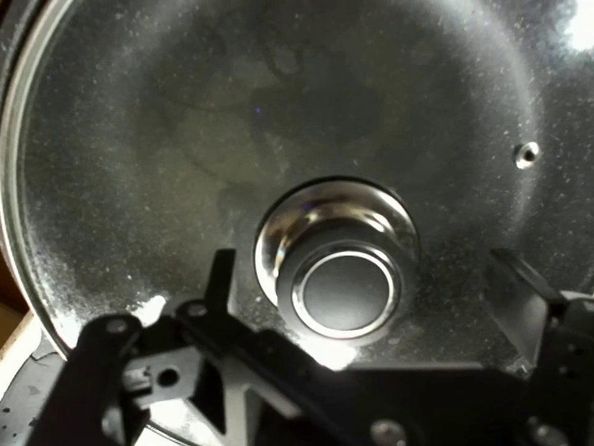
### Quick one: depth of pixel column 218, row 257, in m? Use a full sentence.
The camera is separated from pixel column 218, row 257 by 0.144 m.

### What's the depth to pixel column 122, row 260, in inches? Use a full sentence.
Pixel column 122, row 260 has a depth from the camera of 8.9 in.

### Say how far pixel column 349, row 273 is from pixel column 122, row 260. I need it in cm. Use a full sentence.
Pixel column 122, row 260 lies at a distance from pixel column 349, row 273 of about 12.6 cm.

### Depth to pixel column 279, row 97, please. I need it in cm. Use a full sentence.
Seen from the camera, pixel column 279, row 97 lies at a depth of 22.1 cm.

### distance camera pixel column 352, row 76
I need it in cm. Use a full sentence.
Pixel column 352, row 76 has a depth from the camera of 21.7 cm.

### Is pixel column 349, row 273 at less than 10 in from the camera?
yep

